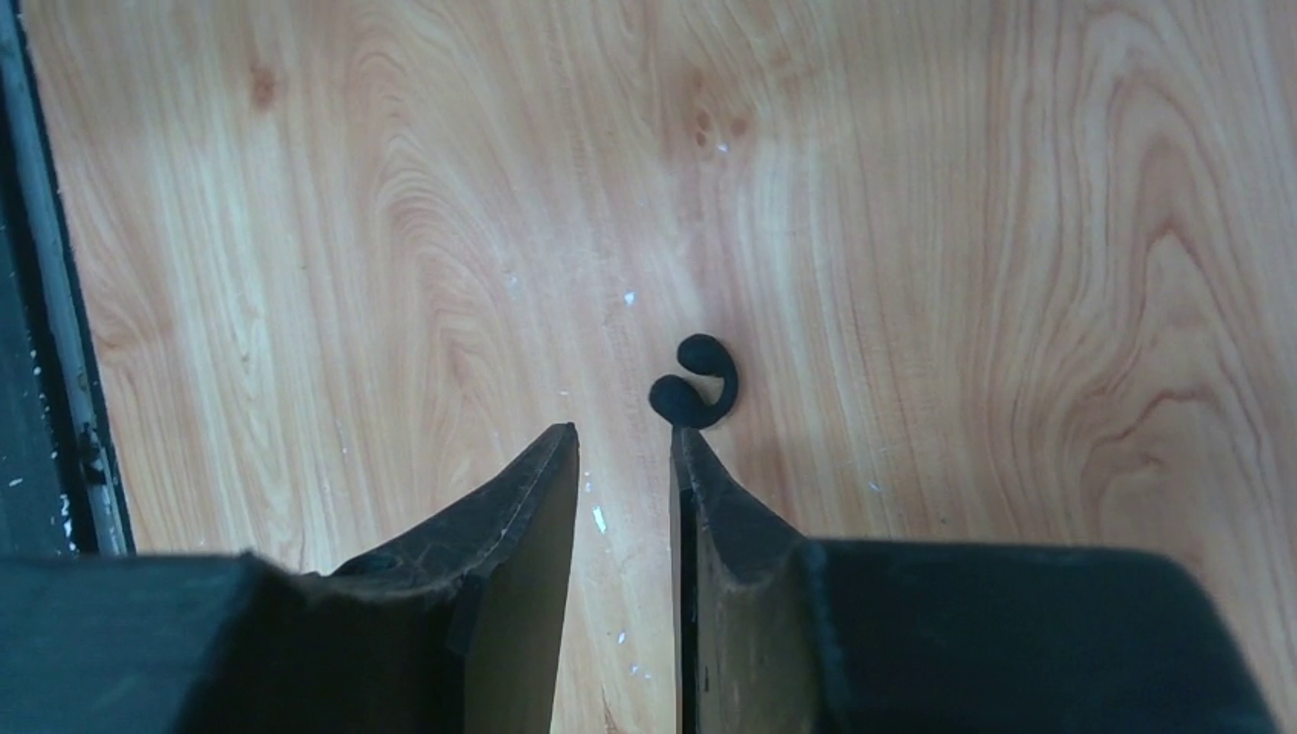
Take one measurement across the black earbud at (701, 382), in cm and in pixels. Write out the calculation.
Real span ~ 2.6 cm
Endpoints: (673, 425), (724, 349)
Span in pixels = sqrt((724 - 673)**2 + (425 - 349)**2) = 92 px
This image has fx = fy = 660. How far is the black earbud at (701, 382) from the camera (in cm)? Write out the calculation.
Depth = focal length * real span / span in pixels = 660 * 2.6 / 92 = 18.7 cm
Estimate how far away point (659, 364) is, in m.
0.20
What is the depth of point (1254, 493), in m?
0.15
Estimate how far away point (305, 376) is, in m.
0.24
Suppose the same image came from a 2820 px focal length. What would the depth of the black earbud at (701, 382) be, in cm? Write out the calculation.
Depth = focal length * real span / span in pixels = 2820 * 2.6 / 92 = 79.7 cm
